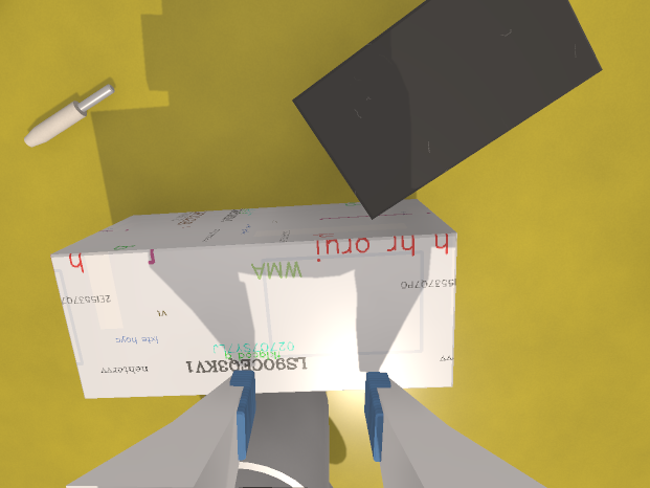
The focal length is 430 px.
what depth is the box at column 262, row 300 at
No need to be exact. approximately 145 millimeters
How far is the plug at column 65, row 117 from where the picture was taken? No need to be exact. approximately 185 millimeters
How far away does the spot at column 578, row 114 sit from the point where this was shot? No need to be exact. approximately 192 millimeters
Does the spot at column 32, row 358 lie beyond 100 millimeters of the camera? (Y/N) Y
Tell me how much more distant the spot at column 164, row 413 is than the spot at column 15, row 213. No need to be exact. approximately 31 millimeters
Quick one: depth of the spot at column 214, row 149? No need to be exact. approximately 196 millimeters
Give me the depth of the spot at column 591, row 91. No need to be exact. approximately 190 millimeters
